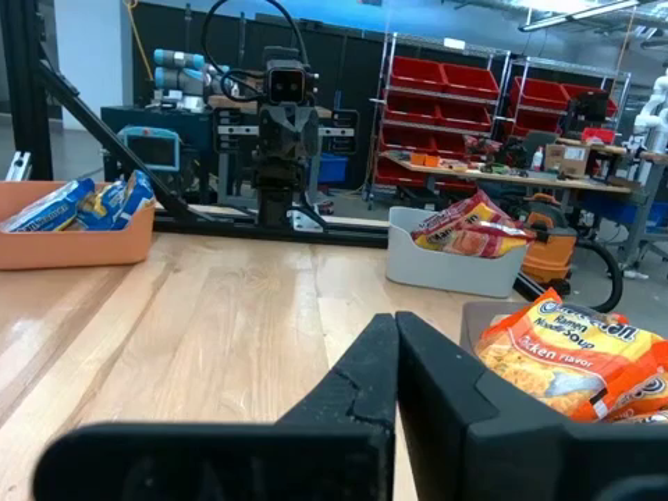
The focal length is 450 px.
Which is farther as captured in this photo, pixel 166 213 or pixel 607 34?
pixel 607 34

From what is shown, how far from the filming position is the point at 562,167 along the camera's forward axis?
3.46m

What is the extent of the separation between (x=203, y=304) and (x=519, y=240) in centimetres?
40.5

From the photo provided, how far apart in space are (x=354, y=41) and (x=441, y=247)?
14.735 feet

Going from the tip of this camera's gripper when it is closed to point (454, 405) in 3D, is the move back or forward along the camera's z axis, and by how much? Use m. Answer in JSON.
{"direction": "back", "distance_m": 0.047}

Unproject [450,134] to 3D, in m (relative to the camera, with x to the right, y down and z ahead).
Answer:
(1.173, -1.169, 4.494)

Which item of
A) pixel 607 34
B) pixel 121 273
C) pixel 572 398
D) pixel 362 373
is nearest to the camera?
pixel 362 373

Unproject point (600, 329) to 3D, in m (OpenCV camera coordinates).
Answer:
(0.199, 0.059, 0.326)

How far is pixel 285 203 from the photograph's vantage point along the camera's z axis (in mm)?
745

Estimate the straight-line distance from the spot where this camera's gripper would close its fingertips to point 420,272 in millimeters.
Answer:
524

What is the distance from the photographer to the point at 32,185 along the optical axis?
0.60 meters

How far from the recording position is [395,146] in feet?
14.86

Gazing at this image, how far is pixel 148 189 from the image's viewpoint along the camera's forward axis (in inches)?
22.21

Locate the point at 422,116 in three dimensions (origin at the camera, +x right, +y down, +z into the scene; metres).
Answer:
(0.888, -1.343, 4.477)

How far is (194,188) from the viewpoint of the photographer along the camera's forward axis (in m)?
3.18

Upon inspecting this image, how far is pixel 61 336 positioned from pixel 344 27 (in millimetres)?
4757

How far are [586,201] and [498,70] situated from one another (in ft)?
5.86

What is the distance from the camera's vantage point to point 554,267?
294.0 centimetres

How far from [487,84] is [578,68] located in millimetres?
1113

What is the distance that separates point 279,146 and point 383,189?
13.162 feet

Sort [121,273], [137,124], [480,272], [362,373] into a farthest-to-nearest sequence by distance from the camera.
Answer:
[137,124], [480,272], [121,273], [362,373]

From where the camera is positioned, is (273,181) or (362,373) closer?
(362,373)

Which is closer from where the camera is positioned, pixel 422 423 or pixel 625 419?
pixel 422 423

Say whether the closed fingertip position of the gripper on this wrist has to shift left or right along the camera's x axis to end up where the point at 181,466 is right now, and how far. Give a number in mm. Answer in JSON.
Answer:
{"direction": "left", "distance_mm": 26}

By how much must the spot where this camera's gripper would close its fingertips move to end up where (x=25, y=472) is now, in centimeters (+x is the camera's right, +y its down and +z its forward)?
(-20.4, 11.8, 17.0)

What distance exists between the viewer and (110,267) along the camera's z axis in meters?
0.58

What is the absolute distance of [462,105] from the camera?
14.764ft
